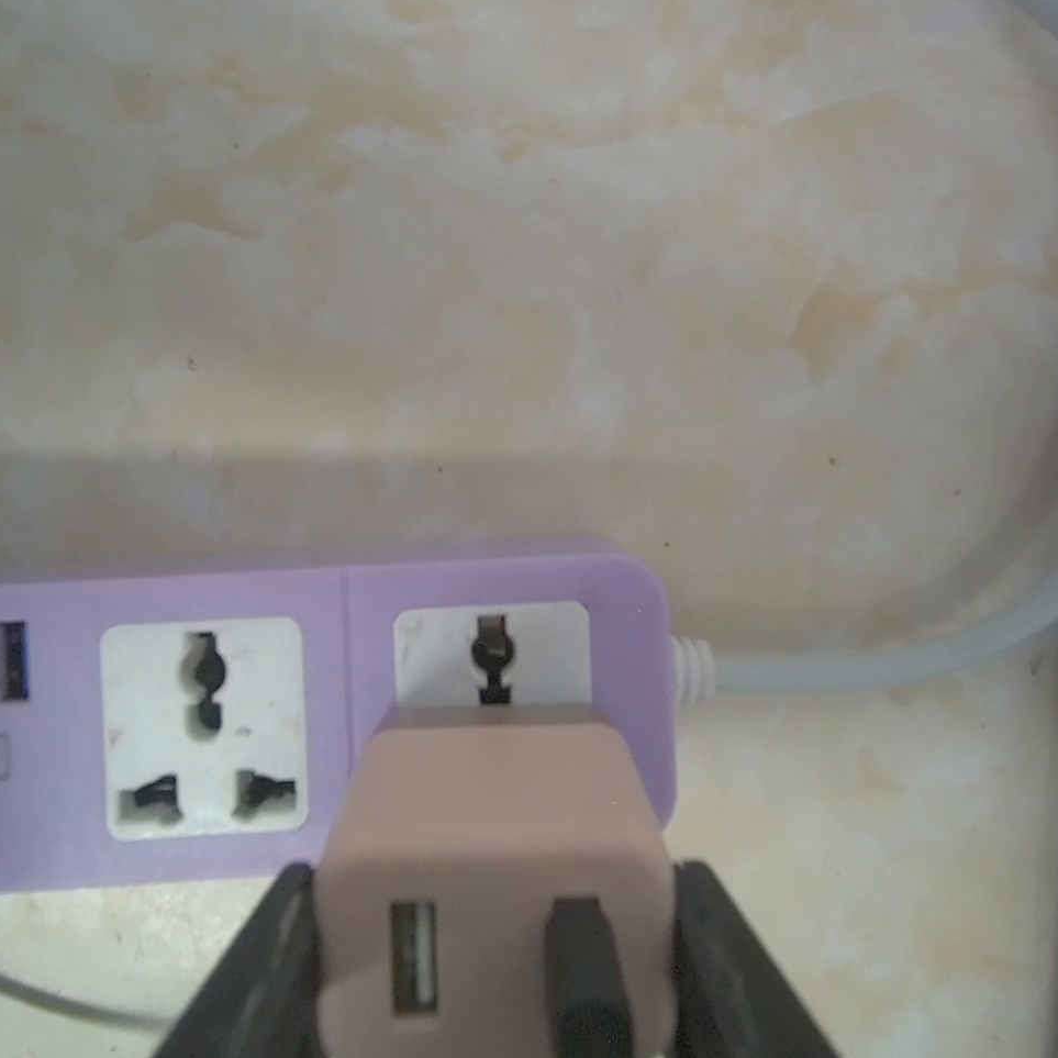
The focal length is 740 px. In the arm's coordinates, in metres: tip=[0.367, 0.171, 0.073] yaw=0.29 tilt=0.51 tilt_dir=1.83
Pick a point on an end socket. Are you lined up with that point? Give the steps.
End socket: pixel (491, 653)
Where the gripper would land: (498, 850)
Error right in the picture ~ -0.001 m
Error up in the picture ~ 0.017 m
Picture right, in the arm's axes = (cos(yaw), sin(yaw)) = (cos(0.29), sin(0.29)) = (0.958, 0.286)
Picture up, in the arm's axes = (-sin(yaw), cos(yaw)) = (-0.286, 0.958)
Move = error right * picture right + error up * picture up = -0.001 * (0.958, 0.286) + 0.017 * (-0.286, 0.958) = (-0.006, 0.016) m
Goal = tip + move = (0.367, 0.171) + (-0.006, 0.016) = (0.361, 0.187) m
Length of the move = sqrt((-0.006)**2 + 0.016**2) = 0.017 m
Lined up (within 0.02 m)? 0.017 < 0.02, so yes
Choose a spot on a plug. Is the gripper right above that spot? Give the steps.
Plug: pixel (489, 812)
Where the gripper would land: (498, 850)
Error right in the picture ~ -0.002 m
Error up in the picture ~ 0.009 m
Picture right, in the arm's axes = (cos(yaw), sin(yaw)) = (cos(0.29), sin(0.29)) = (0.958, 0.286)
Picture up, in the arm's axes = (-sin(yaw), cos(yaw)) = (-0.286, 0.958)
Move = error right * picture right + error up * picture up = -0.002 * (0.958, 0.286) + 0.009 * (-0.286, 0.958) = (-0.004, 0.008) m
Goal = tip + move = (0.367, 0.171) + (-0.004, 0.008) = (0.363, 0.179) m
Length of the move = sqrt((-0.004)**2 + 0.008**2) = 0.009 m
Lined up (within 0.02 m)? 0.009 < 0.02, so yes
